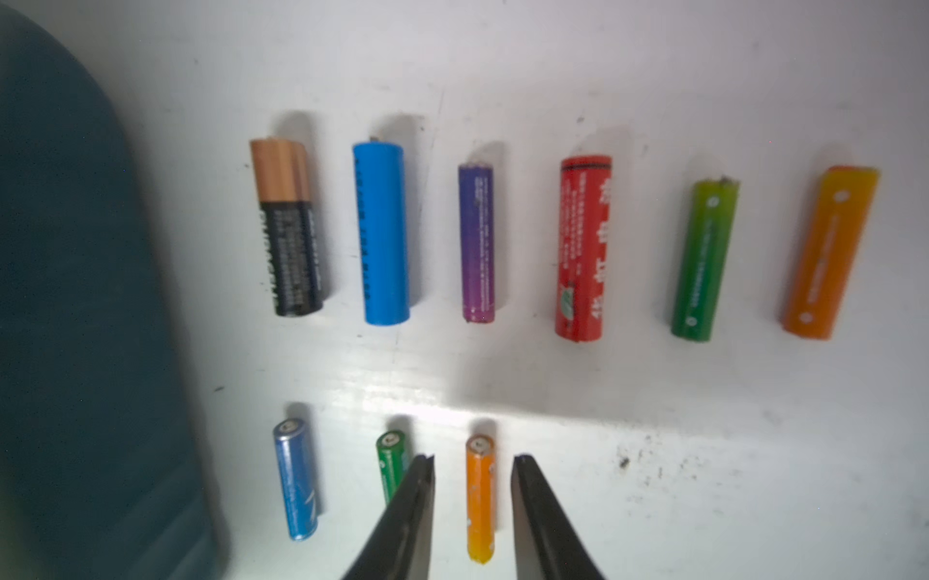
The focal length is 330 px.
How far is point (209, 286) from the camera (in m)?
0.112
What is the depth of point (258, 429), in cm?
12.3
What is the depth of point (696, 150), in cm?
9.1
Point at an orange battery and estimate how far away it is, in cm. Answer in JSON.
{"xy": [849, 184], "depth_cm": 8.3}
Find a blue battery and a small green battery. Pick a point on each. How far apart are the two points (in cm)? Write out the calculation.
Blue battery: pixel (379, 158), depth ≈ 8.7 cm
Small green battery: pixel (714, 194), depth ≈ 8.6 cm
Difference across the image ≈ 8.9 cm
Depth difference = 8.7 − 8.6 = 0.1 cm
Total distance = √(difference across the image² + depth difference²) = √(8.9² + 0.1²) = 8.9 cm
